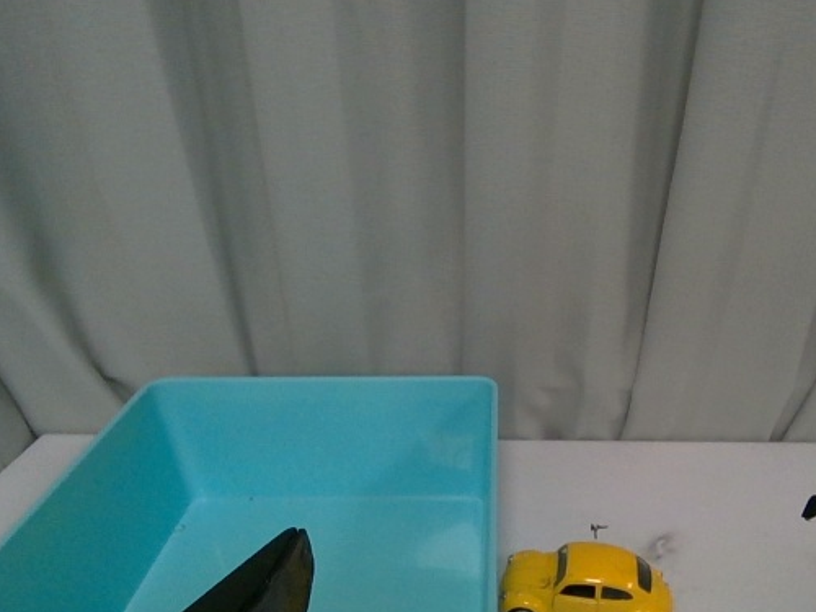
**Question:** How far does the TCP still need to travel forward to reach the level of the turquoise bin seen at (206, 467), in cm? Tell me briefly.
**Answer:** The turquoise bin seen at (206, 467) is 31.1 cm ahead.

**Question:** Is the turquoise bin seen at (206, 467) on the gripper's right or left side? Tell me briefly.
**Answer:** The answer is left.

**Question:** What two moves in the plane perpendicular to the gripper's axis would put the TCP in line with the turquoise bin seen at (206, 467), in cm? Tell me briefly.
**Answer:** Shift 22.9 cm left and 21.6 cm down.

